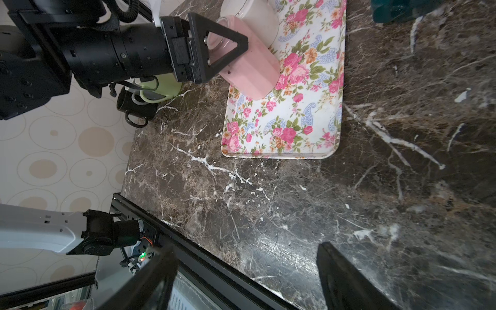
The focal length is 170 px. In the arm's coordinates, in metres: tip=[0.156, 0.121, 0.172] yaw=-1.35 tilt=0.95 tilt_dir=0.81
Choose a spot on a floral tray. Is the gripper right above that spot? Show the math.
Floral tray: pixel (288, 125)
Going straight down, the gripper lands at: (326, 224)
Offset right in the image ~ -0.040 m
Offset up in the image ~ 0.137 m
Image right, in the arm's axes = (cos(yaw), sin(yaw)) = (cos(-1.35), sin(-1.35)) = (0.219, -0.976)
Image up, in the arm's axes = (-sin(yaw), cos(yaw)) = (0.976, 0.219)
Move = offset right * image right + offset up * image up = -0.040 * (0.219, -0.976) + 0.137 * (0.976, 0.219) = (0.125, 0.069) m
Target = tip + move = (0.156, 0.121) + (0.125, 0.069) = (0.281, 0.190) m
Length of the move = sqrt(0.125**2 + 0.069**2) = 0.143 m
Lined up (within 0.02 m)? 0.143 >= 0.02, so no
